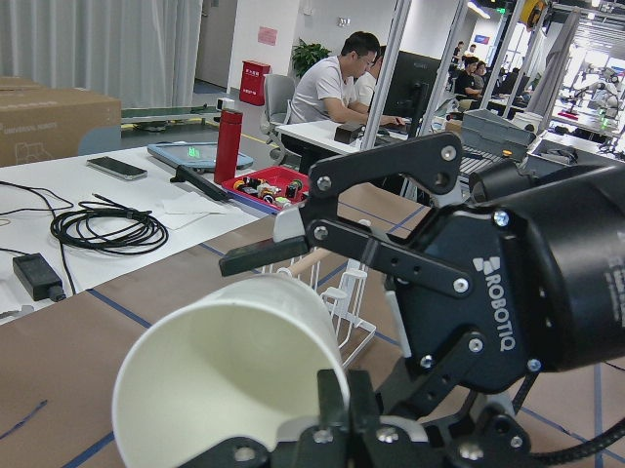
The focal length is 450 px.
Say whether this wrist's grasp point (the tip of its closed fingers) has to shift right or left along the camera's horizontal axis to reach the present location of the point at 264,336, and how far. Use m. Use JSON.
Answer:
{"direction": "left", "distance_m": 0.037}

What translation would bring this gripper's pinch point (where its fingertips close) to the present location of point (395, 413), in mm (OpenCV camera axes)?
(21, 17, 28)

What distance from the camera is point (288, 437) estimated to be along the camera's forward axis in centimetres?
17.9

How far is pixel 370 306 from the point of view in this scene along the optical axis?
2.646ft

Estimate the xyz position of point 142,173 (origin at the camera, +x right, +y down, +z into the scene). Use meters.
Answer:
(-0.498, -0.182, 1.306)

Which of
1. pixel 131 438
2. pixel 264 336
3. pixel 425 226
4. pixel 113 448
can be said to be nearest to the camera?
pixel 131 438

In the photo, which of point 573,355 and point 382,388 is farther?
point 382,388

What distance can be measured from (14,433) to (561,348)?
20.12 inches

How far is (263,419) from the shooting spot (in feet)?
0.676

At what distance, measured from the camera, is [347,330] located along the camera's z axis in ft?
2.383

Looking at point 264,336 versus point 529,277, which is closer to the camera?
point 529,277

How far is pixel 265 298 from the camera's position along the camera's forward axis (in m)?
0.166

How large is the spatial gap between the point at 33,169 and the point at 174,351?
124.8 cm

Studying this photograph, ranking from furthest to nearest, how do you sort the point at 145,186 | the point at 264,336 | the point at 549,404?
the point at 145,186 → the point at 549,404 → the point at 264,336

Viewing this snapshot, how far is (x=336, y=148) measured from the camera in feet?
6.831

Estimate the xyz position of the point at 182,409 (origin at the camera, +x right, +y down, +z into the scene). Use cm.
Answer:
(-5.5, 7.2, 18.8)

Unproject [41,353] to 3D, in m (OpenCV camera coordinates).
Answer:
(-0.334, 0.144, 0.552)

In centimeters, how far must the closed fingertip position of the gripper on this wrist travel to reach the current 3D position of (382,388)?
5.0

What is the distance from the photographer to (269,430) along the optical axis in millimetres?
204

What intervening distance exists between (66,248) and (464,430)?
905mm

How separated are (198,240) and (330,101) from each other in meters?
1.765

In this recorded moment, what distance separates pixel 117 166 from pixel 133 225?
375 mm

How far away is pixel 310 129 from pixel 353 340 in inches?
70.68

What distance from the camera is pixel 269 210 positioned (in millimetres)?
1240

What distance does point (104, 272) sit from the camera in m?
0.859

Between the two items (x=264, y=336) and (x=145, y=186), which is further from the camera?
(x=145, y=186)

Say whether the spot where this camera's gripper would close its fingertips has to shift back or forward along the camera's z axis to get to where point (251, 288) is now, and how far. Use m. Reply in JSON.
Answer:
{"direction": "forward", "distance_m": 0.022}
